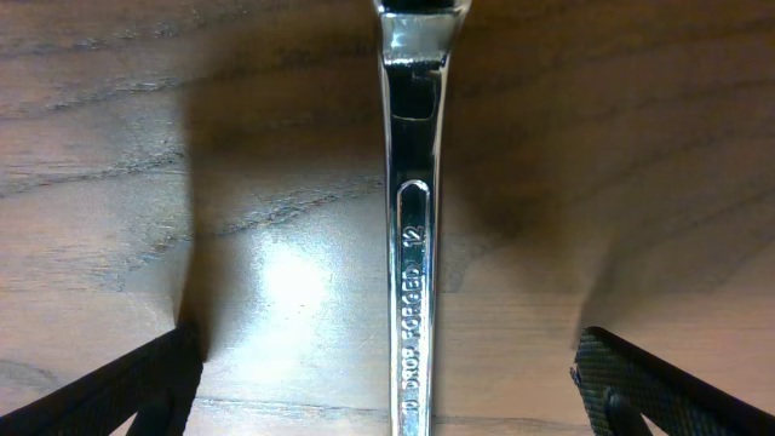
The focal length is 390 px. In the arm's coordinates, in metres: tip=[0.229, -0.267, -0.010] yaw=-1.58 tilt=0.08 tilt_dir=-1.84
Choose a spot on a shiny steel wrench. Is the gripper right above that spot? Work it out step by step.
Shiny steel wrench: at (420, 23)
Going straight down, the gripper lands at: (382, 357)
Offset right in the picture ≈ 0.005 m
Offset up in the picture ≈ 0.073 m
Picture right, in the arm's axes = (cos(yaw), sin(yaw)) = (cos(-1.58), sin(-1.58)) = (-0.009, -1.000)
Picture up, in the arm's axes = (-sin(yaw), cos(yaw)) = (1.000, -0.009)
Move = offset right × picture right + offset up × picture up = 0.005 × (-0.009, -1.000) + 0.073 × (1.000, -0.009) = (0.073, -0.006) m
Goal = tip + move = (0.229, -0.267) + (0.073, -0.006) = (0.302, -0.273) m
Distance to move = √(0.073² + (-0.006)²) = 0.073 m
Lined up (within 0.02 m)? 0.073 ≥ 0.02, so no
